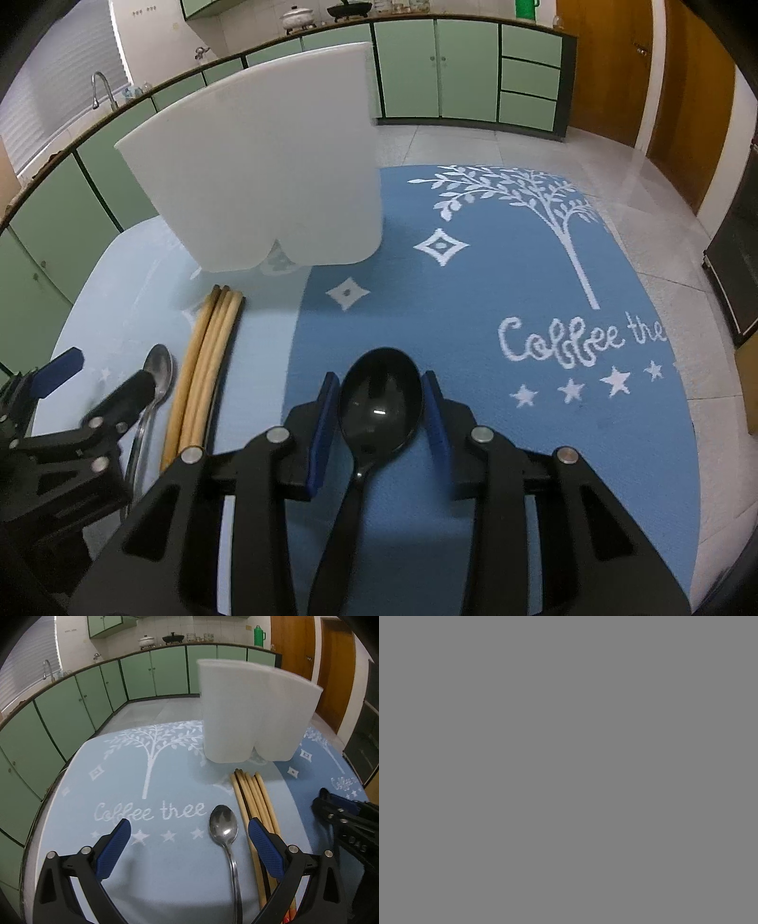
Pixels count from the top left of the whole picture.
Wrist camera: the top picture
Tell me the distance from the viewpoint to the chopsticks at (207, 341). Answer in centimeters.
Looks like 14.9 cm.
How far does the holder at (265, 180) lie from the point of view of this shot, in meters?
Roughly 0.129 m from the viewpoint.
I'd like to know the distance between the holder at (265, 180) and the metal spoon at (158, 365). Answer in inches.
That's roughly 5.0 in.
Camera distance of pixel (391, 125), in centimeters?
Estimated at 164.4 cm.
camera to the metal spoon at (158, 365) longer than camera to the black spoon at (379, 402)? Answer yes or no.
Yes
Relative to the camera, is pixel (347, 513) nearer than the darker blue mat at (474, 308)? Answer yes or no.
Yes
